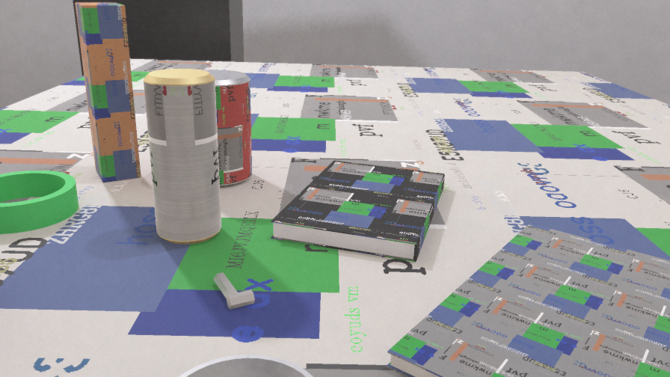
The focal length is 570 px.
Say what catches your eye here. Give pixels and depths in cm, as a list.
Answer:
- hex key (232, 294): 37.7 cm
- book (363, 210): 49.9 cm
- box (109, 89): 56.4 cm
- can (184, 154): 43.2 cm

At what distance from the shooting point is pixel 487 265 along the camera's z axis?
42.0 cm

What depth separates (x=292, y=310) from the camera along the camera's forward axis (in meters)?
0.377

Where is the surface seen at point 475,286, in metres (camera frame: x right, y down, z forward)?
(0.096, 0.067, 0.391)

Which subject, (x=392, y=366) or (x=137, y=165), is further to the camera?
(x=137, y=165)

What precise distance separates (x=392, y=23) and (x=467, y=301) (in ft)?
8.508

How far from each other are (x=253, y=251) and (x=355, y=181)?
0.154 meters

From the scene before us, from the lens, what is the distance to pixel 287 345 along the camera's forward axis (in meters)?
0.340

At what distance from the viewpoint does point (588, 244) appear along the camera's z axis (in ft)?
1.508

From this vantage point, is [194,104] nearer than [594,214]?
Yes

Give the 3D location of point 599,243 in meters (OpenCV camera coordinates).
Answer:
(0.214, 0.044, 0.461)

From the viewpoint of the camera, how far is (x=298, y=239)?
47.2 centimetres

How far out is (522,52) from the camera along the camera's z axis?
272.6 cm

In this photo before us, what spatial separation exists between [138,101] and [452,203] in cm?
61.8

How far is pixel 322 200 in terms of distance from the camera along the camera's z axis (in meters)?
0.519

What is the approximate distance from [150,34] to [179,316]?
1.437 metres

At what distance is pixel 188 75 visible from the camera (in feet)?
1.410

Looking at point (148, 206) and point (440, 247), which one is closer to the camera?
point (440, 247)
